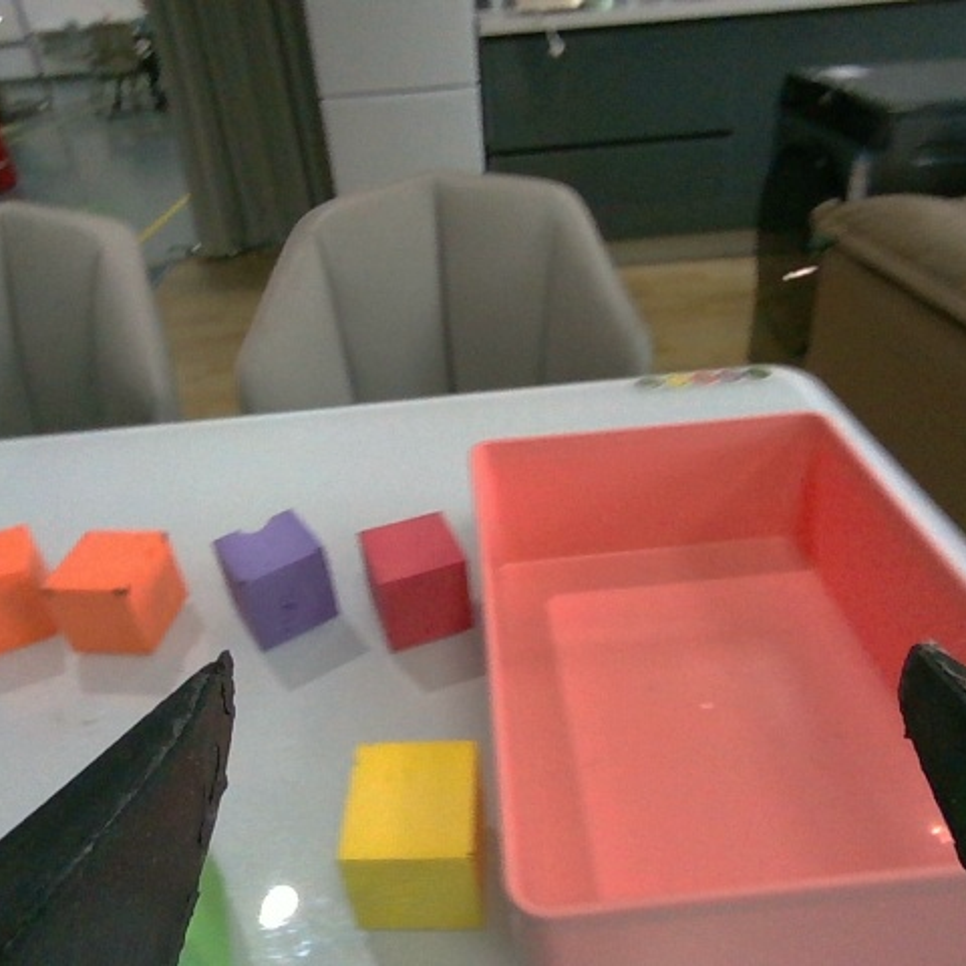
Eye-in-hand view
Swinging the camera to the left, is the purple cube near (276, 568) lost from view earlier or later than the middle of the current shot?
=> later
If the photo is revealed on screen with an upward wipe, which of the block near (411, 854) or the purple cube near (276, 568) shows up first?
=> the block
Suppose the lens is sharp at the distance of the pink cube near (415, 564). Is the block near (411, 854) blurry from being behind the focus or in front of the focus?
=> in front of the focus
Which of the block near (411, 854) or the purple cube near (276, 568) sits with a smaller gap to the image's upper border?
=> the purple cube
